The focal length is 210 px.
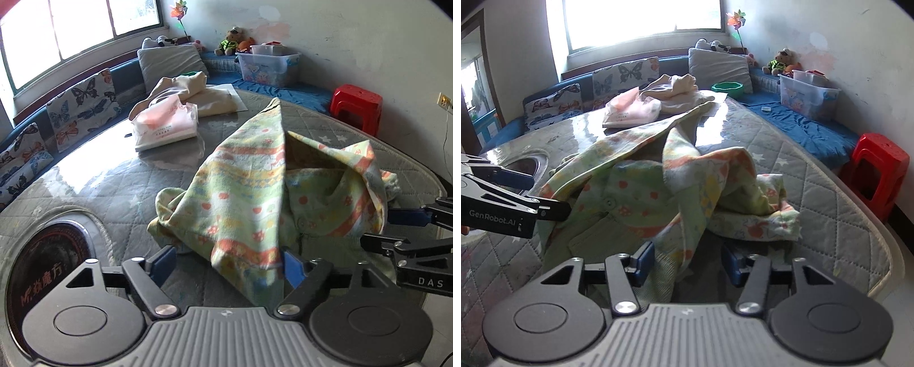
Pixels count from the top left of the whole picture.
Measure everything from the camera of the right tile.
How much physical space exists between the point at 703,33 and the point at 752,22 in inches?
28.37

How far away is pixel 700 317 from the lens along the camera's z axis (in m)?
0.051

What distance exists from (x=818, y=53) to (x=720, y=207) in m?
1.699

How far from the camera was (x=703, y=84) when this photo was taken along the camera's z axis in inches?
65.93

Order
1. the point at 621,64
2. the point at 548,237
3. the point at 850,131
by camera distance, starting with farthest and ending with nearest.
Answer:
the point at 621,64
the point at 850,131
the point at 548,237

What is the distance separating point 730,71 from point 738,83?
0.140 metres

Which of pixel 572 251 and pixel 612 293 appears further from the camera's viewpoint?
pixel 572 251

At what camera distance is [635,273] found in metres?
0.084

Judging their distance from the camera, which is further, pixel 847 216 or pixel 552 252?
pixel 847 216

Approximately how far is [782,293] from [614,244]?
0.136 metres

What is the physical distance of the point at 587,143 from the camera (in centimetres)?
38.8

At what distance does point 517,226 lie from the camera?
10.6 cm

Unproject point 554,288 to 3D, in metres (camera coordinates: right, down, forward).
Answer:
(-0.046, 0.033, 0.056)

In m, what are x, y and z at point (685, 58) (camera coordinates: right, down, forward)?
(-0.023, -1.267, 1.662)

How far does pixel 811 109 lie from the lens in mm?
1125

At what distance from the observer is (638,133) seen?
0.819 ft

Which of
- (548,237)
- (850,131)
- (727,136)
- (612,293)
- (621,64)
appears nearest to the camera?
(612,293)

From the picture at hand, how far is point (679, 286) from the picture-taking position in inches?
6.20

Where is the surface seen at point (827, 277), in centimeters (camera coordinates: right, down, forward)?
(5.5, 3.3, 6.4)

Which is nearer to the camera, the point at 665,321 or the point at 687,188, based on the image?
the point at 665,321

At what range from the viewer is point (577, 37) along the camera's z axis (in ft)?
5.931

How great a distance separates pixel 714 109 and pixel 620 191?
1.174 ft

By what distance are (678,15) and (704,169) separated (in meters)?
2.966
